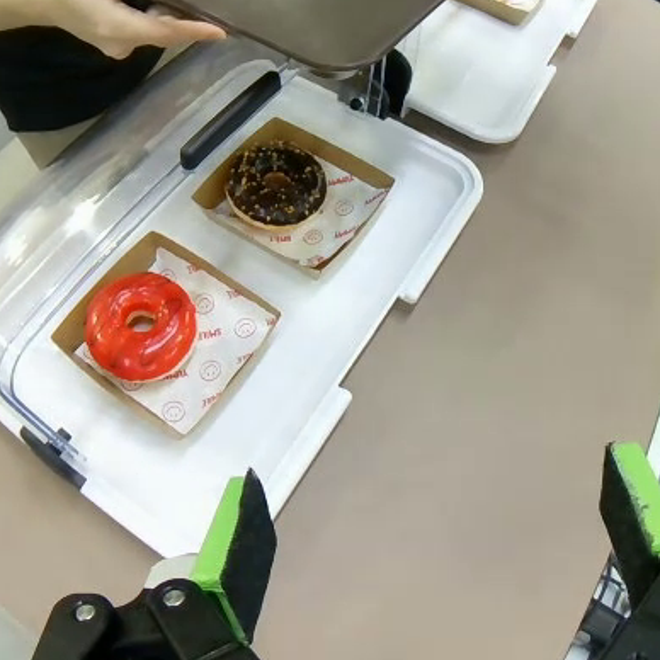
> After rotating the photo 90 degrees clockwise, is the chocolate donut @ column 274, row 189 lower or higher than the red-glazed donut @ column 131, row 352?
[a] lower
[b] higher
a
> After rotating the picture a whole turn, is the chocolate donut @ column 274, row 189 on the right or left of the red-glazed donut @ column 131, row 352?
[a] right
[b] left
a
